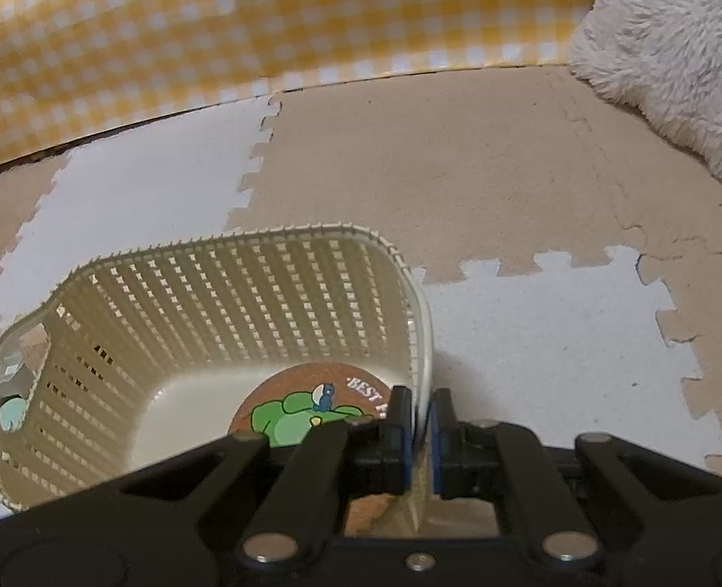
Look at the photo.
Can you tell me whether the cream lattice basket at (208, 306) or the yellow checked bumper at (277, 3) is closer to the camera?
The cream lattice basket.
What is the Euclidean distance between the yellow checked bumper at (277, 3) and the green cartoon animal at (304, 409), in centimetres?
38.5 centimetres.
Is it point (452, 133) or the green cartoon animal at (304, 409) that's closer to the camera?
The green cartoon animal at (304, 409).
